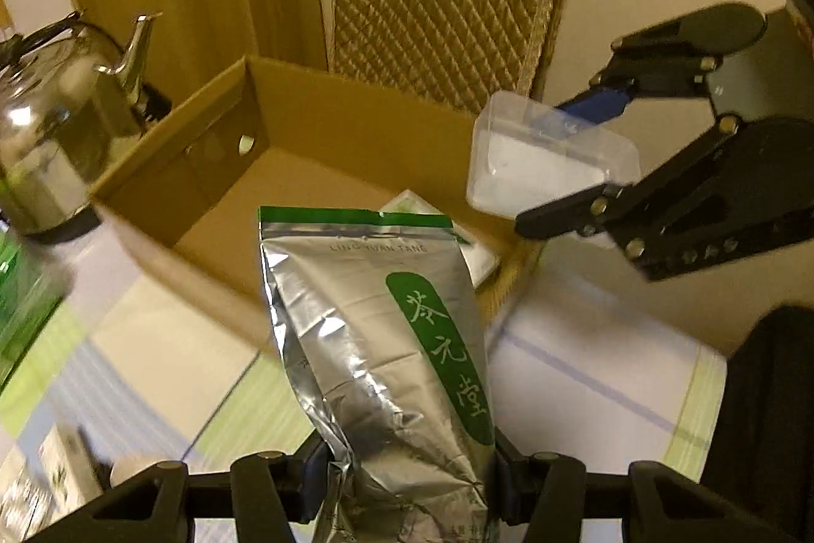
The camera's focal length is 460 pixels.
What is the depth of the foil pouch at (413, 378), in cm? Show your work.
Real size ≈ 5.7 cm
Opposite edges: (295, 393), (486, 369)
Size in the image = √((486 - 295)² + (393 - 369)²) = 193 px
Distance from the camera = focal length × real size / size in the image = 460 × 5.7 / 193 = 13.6 cm
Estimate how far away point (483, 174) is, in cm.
18.6
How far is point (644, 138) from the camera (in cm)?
70.7
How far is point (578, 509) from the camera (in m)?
0.076
